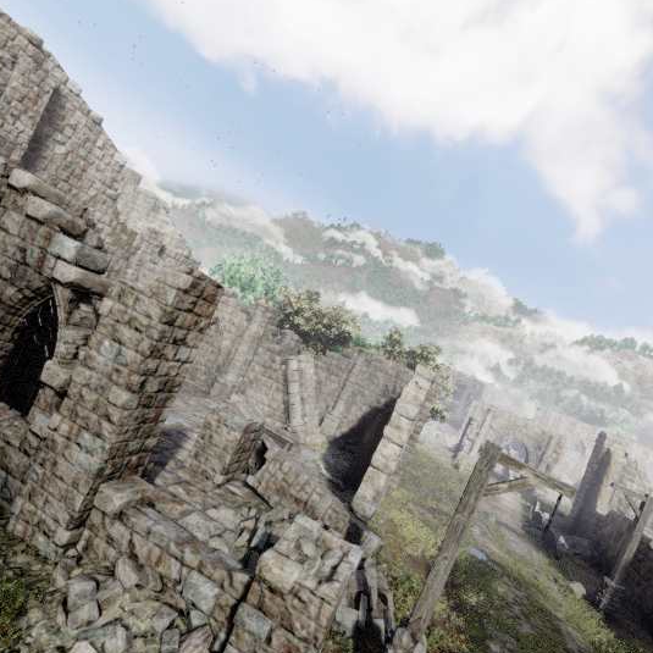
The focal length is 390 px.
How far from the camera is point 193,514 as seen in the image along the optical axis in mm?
9640

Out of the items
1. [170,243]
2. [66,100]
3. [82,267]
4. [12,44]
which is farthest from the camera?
[170,243]

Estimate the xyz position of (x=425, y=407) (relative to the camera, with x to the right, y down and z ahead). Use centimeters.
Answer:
(496, 407, 1911)

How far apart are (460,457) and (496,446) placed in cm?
2966

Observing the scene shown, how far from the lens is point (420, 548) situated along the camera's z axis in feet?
42.5

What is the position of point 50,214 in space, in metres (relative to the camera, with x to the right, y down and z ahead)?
(-5.83, -2.34, 8.66)

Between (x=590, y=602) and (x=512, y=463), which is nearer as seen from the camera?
(x=512, y=463)

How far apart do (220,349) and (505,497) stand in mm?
22104

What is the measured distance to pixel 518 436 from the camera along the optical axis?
34704 millimetres

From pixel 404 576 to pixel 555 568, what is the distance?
35.7 feet

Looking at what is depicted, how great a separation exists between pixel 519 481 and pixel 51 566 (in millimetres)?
8138

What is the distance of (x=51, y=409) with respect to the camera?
784cm

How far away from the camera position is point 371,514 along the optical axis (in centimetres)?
1176

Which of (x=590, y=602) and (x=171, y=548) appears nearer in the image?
(x=171, y=548)

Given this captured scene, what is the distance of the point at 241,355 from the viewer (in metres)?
22.1

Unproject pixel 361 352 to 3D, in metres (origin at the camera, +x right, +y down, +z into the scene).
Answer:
(2.36, 1.75, 25.40)

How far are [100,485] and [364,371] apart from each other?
1942 cm

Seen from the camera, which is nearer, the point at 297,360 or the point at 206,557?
the point at 206,557

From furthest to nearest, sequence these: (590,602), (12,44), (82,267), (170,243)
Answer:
1. (170,243)
2. (12,44)
3. (590,602)
4. (82,267)

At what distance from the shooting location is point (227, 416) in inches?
477

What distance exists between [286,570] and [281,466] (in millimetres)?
6303

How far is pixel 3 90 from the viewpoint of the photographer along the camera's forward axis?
1696 centimetres

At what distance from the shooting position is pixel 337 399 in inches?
997
